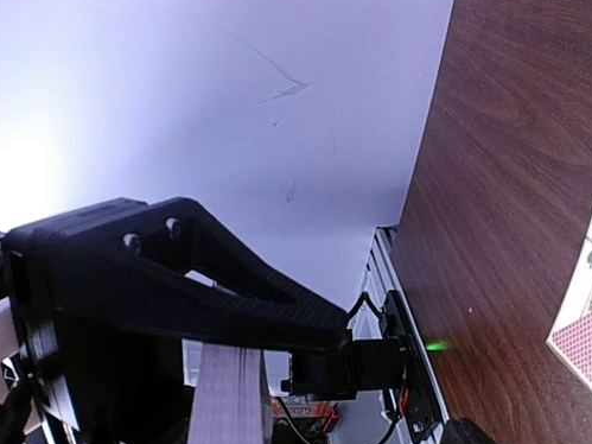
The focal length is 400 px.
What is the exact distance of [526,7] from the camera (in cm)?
24.6

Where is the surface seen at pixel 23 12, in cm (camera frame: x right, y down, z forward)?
(-35.3, -26.6, 38.6)

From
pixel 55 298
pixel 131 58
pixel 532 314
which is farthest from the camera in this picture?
pixel 131 58

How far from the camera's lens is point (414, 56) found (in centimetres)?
44.1

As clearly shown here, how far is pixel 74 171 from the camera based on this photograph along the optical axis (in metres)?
0.526

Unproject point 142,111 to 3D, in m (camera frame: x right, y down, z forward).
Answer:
(-0.199, -0.143, 0.483)

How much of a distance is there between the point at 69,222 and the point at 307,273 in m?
0.552

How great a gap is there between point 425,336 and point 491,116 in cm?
24.6

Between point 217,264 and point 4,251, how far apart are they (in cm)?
7.2

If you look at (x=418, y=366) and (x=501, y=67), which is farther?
(x=418, y=366)

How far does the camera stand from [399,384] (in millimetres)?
434

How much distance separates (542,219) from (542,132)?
2.42 inches

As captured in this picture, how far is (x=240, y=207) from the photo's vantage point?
22.53 inches

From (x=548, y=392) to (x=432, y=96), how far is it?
33.4 centimetres

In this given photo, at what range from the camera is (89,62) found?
43.8cm

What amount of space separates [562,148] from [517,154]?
5.2 centimetres

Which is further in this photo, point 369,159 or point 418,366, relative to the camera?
point 369,159

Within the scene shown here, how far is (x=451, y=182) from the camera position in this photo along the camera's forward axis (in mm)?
381

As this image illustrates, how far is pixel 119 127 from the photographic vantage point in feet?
1.621

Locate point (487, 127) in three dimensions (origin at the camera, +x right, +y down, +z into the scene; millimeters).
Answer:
(164, -82, 315)

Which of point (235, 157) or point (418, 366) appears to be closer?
point (418, 366)

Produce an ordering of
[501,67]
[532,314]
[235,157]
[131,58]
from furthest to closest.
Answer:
[235,157], [131,58], [501,67], [532,314]

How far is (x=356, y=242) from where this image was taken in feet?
2.022
